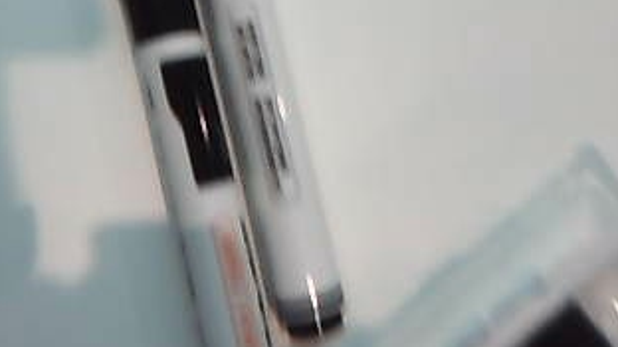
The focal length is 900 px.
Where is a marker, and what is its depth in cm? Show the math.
Location: (236, 8)
Endpoints: (203, 25), (272, 8)
Size in pixels = √((272 - 203)² + (25 - 8)²) = 71 px
True size ≈ 1.6 cm
Distance from the camera = focal length × true size / size in pixels = 900 × 1.6 / 71 = 20.3 cm
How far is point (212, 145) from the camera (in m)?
0.19
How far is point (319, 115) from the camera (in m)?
0.21
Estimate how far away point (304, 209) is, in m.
0.20
